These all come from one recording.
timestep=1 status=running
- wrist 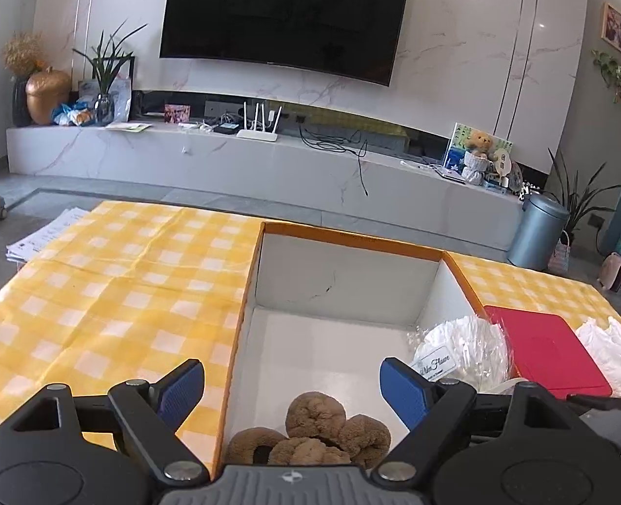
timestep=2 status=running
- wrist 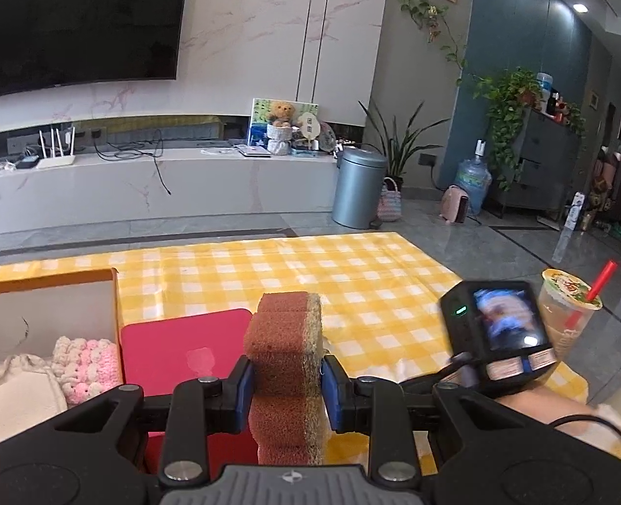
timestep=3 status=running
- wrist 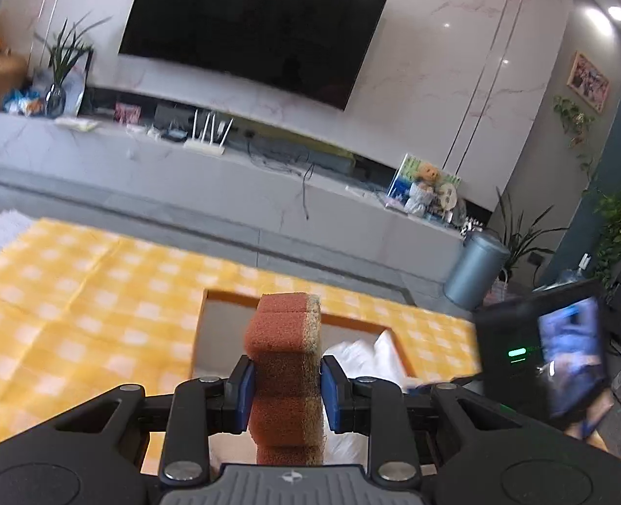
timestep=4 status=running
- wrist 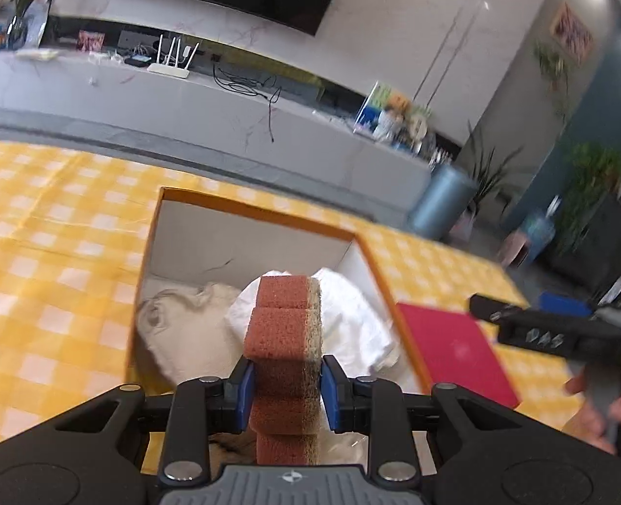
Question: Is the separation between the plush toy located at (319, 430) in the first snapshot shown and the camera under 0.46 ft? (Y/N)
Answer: N

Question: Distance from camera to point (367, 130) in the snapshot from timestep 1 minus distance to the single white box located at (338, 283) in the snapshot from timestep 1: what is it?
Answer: around 4.5 ft

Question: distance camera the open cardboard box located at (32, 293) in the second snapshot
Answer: around 0.9 ft

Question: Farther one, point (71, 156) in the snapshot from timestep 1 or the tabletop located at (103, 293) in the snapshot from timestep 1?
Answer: point (71, 156) in the snapshot from timestep 1

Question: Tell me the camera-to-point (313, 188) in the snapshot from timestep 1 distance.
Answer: around 5.4 ft

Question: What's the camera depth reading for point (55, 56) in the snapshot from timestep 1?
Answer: around 4.9 ft

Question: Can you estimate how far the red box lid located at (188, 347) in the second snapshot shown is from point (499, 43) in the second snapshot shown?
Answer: around 9.3 ft

